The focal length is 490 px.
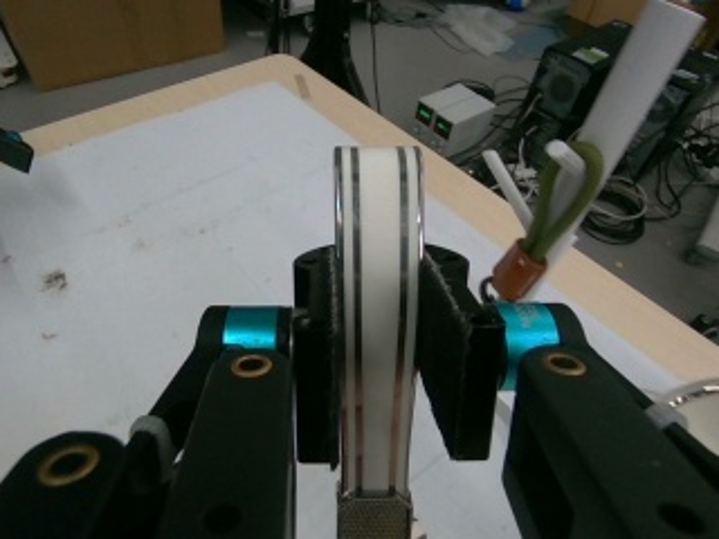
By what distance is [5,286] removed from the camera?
1.229ft

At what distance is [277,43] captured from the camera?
1224 mm

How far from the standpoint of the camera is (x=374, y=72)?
78.00 inches

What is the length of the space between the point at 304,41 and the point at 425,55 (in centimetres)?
53.7

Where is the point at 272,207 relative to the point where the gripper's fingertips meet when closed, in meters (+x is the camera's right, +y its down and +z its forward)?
(-0.085, -0.066, 0.355)

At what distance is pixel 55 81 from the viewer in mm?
1626

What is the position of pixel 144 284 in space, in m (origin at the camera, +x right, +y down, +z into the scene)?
(-0.177, 0.012, 0.391)

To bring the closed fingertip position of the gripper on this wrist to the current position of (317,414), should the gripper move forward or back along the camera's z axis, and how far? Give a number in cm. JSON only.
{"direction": "back", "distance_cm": 3.4}

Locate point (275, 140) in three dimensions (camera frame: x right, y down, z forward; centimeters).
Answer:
(-9.5, -14.5, 54.2)

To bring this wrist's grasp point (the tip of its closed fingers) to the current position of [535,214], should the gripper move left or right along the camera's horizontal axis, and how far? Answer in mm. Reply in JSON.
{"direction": "right", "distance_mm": 88}

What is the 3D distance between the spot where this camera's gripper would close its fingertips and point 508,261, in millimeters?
182

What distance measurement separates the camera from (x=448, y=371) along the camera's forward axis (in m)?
0.08

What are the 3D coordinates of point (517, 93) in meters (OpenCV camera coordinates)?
(0.635, -0.712, 2.012)

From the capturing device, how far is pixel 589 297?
45.5cm

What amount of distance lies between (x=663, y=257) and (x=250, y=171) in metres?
1.33

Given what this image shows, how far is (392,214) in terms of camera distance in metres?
0.09

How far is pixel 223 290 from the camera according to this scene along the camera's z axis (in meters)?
0.40

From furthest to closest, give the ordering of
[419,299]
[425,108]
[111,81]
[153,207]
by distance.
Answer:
[111,81] → [425,108] → [153,207] → [419,299]

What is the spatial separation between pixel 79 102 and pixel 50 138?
1.35 m

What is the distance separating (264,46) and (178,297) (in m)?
1.91

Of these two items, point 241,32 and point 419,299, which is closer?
point 419,299

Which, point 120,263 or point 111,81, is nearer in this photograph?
point 120,263

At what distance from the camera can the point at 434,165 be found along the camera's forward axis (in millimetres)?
564

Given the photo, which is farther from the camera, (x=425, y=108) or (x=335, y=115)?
(x=425, y=108)

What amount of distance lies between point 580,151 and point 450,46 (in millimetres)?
2256

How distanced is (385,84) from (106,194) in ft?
5.53

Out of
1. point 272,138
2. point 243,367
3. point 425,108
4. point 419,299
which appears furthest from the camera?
point 425,108
